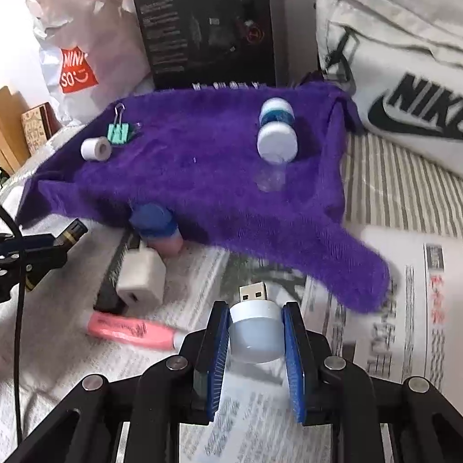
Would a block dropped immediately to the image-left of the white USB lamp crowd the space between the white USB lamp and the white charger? Yes
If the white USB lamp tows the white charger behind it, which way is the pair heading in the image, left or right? Right
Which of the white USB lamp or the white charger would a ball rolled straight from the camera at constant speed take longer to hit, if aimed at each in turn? The white charger
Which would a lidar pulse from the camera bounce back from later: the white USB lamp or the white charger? The white charger
